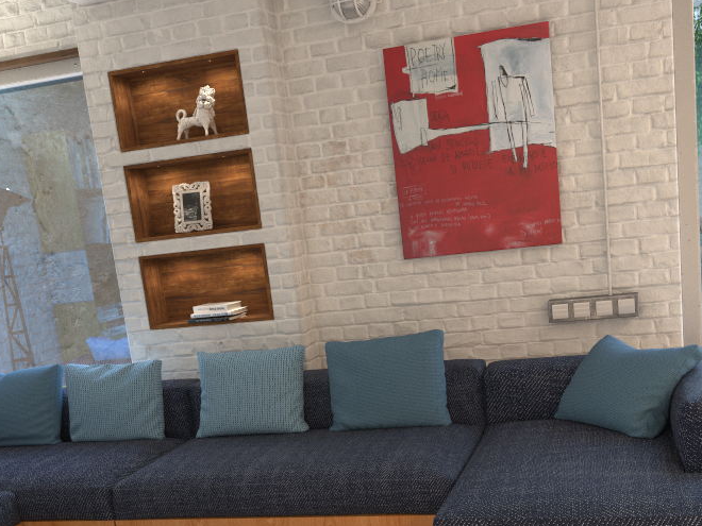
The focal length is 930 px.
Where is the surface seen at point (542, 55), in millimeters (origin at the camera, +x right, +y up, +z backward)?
(839, 885, -4263)

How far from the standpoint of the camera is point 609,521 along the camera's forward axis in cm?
270

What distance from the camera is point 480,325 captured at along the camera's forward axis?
14.6ft

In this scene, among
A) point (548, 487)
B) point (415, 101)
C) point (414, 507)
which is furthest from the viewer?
point (415, 101)

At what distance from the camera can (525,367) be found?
3998 mm

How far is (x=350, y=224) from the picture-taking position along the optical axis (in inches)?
181

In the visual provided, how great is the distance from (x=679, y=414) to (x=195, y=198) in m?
2.64

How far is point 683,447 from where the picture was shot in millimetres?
3055

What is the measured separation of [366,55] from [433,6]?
37cm

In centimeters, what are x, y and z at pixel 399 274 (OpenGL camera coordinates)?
(24, -6, -456)

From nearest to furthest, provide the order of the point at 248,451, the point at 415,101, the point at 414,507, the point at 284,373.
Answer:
1. the point at 414,507
2. the point at 248,451
3. the point at 284,373
4. the point at 415,101

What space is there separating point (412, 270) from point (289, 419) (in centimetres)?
97

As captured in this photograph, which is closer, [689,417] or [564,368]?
[689,417]

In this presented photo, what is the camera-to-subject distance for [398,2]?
4.46m

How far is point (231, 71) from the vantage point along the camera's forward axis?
4713 millimetres

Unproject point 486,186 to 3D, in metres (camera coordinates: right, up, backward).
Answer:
(0.62, 0.34, -4.37)

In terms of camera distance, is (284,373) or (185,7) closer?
(284,373)

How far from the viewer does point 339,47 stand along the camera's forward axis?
455 cm

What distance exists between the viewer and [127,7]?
465 cm

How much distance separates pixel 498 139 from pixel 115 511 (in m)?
2.35

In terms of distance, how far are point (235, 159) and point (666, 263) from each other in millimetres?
2113

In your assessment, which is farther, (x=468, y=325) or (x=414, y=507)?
(x=468, y=325)

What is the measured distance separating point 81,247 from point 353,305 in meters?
1.59
